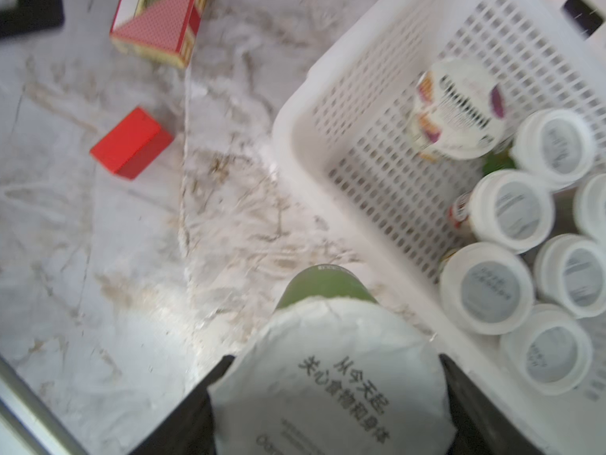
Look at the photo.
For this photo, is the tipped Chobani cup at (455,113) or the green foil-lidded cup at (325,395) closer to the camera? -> The green foil-lidded cup
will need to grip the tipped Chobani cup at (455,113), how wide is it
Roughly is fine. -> 0.09 m
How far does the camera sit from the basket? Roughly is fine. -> 0.19 m
